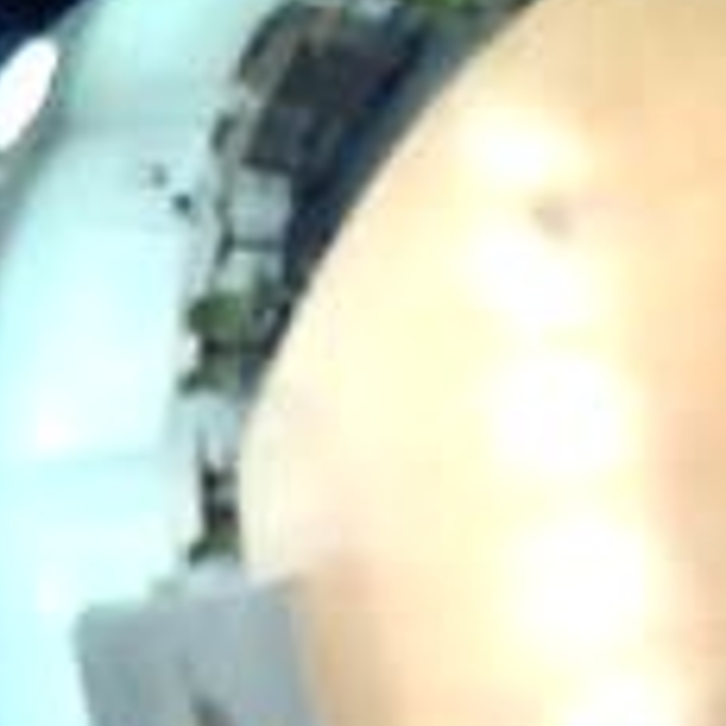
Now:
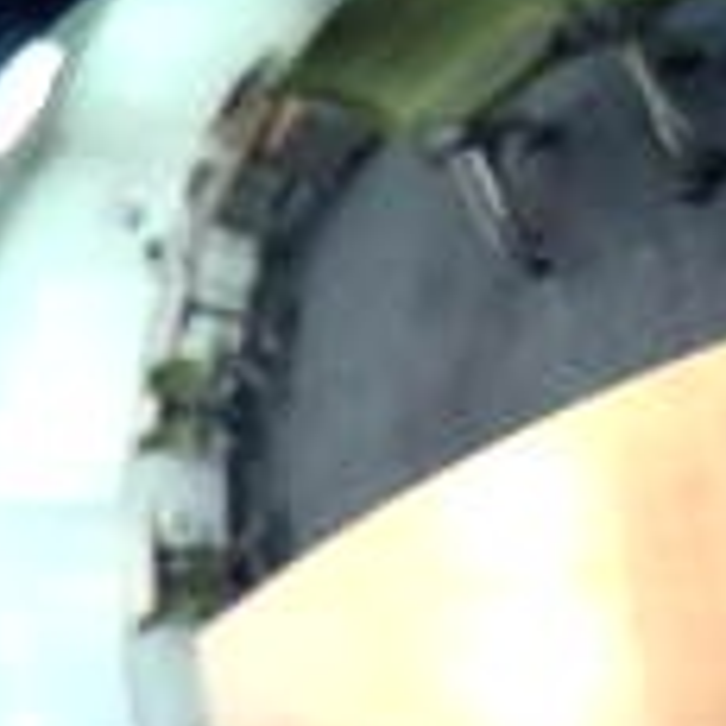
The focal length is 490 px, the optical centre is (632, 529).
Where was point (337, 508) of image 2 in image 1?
hidden
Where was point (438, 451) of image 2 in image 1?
hidden
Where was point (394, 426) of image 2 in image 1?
hidden
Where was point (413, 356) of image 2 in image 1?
hidden
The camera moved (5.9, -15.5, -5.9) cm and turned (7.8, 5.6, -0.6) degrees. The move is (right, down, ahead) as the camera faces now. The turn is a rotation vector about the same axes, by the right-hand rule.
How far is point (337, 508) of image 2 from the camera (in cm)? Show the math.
Match in image 1: hidden, so can't triangulate
Depth ≈ 156.5 cm
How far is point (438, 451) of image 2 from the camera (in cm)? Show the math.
Match in image 1: hidden, so can't triangulate
Depth ≈ 125.2 cm
